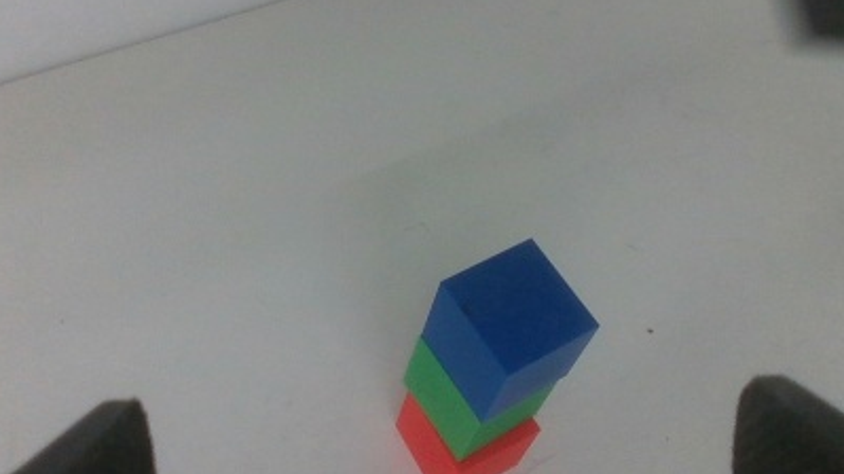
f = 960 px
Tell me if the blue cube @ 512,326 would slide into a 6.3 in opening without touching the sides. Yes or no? Yes
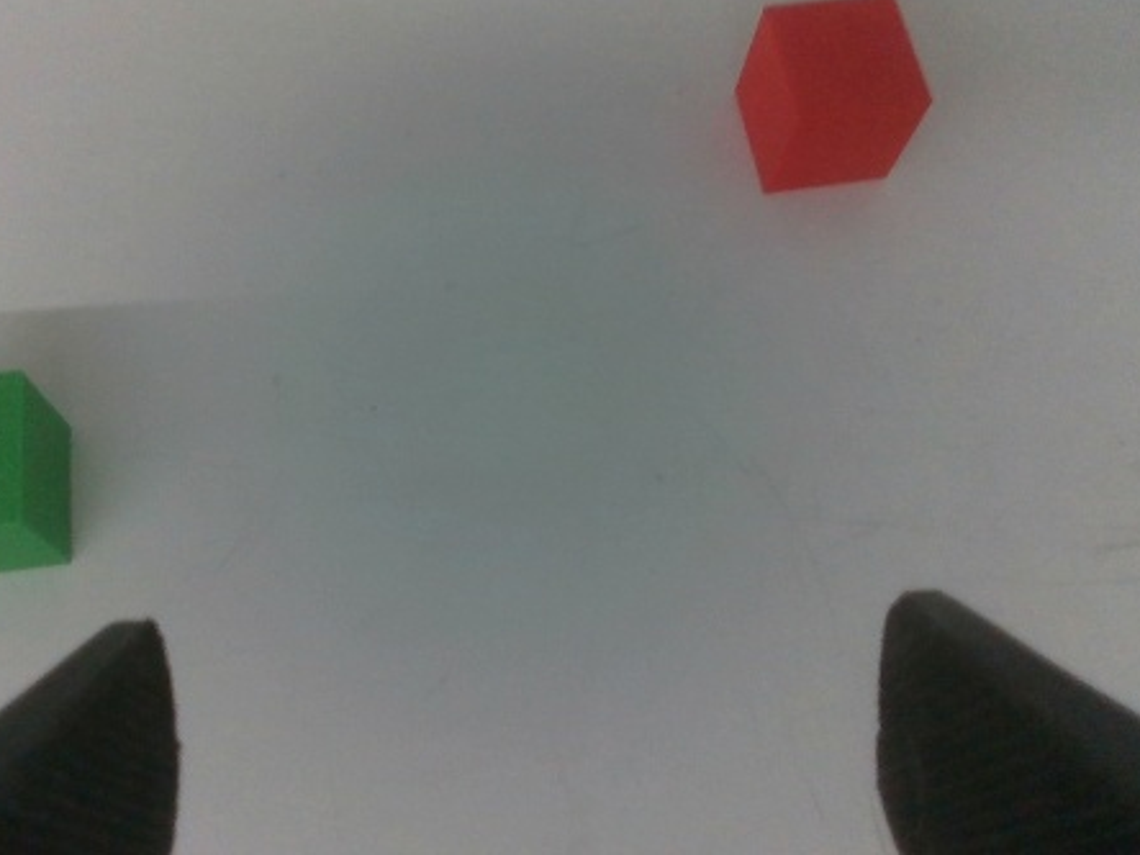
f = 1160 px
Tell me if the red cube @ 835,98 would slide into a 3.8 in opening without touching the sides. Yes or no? Yes
